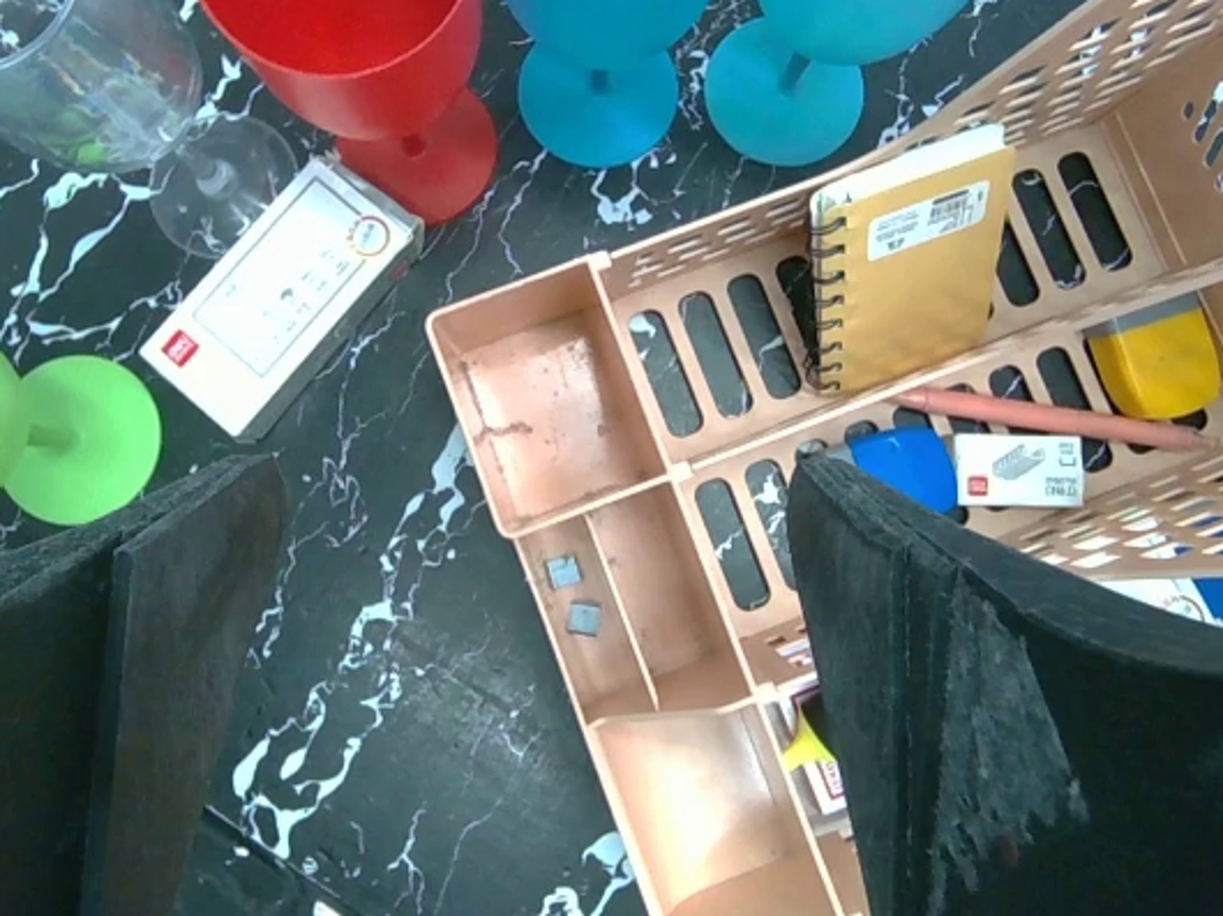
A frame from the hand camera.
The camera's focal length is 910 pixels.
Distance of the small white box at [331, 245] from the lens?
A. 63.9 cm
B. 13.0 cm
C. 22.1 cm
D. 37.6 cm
D
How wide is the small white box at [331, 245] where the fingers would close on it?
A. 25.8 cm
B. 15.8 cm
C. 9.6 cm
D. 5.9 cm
D
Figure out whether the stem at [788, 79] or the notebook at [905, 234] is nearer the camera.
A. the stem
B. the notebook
B
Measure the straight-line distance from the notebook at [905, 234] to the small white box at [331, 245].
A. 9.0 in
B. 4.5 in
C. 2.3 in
A
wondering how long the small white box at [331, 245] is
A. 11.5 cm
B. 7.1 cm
A
